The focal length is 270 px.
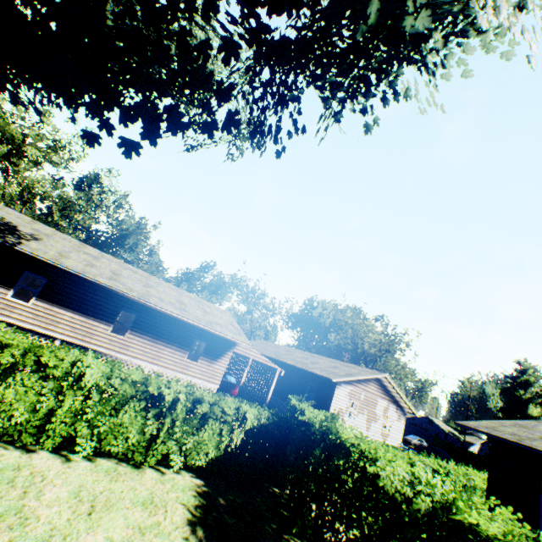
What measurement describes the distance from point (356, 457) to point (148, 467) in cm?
575

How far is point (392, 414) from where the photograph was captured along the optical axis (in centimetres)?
2527

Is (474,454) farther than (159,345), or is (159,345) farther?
(474,454)

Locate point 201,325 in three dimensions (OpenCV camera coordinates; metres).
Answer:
(-4.54, 3.59, 17.83)

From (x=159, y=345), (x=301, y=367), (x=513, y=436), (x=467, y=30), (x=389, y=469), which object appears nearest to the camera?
(x=389, y=469)

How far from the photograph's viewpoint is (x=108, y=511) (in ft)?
18.0

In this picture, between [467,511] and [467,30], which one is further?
[467,30]

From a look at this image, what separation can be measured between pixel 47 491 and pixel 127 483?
1.73 metres

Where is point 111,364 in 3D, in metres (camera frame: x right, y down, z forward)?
(-4.51, 2.65, 7.66)

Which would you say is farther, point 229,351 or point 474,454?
point 474,454

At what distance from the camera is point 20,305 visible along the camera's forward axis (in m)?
14.1

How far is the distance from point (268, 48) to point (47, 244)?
16214 millimetres

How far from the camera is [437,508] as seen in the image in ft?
14.6

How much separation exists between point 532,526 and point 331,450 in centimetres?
900

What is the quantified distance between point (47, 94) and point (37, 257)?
8.59 m

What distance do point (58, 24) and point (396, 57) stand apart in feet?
26.5

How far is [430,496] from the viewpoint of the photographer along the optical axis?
4.74 metres

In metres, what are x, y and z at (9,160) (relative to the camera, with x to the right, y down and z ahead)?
(-25.43, -10.76, 26.38)

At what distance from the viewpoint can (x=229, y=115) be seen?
878 cm

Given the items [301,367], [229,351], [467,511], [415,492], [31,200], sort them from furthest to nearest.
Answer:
[31,200]
[301,367]
[229,351]
[415,492]
[467,511]

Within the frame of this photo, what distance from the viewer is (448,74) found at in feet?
25.7

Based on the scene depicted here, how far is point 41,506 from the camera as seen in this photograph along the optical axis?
16.4 feet

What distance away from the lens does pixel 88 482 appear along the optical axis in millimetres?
6098
